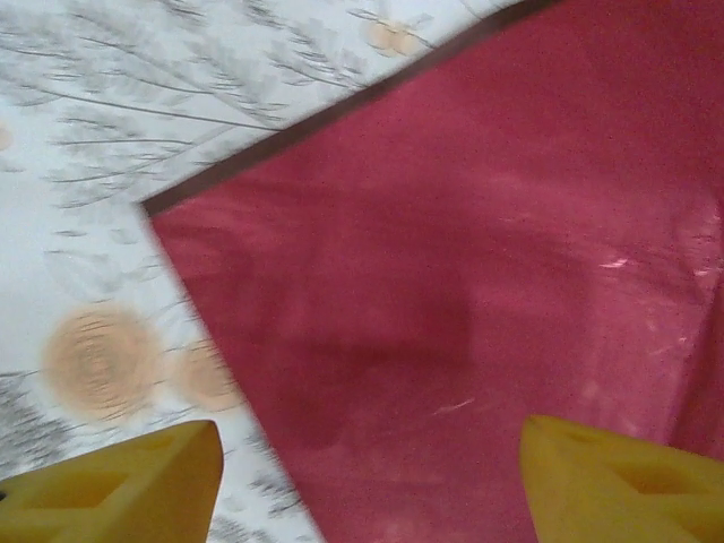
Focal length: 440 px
Prompt: To center the gripper on the red sheet at column 487, row 251, go left or right? Format: JSON
Response: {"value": "right"}

Prompt: Would the red sheet at column 487, row 251 remain out ahead of the end effector after it moves 6 inches forward? Format: JSON
Response: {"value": false}

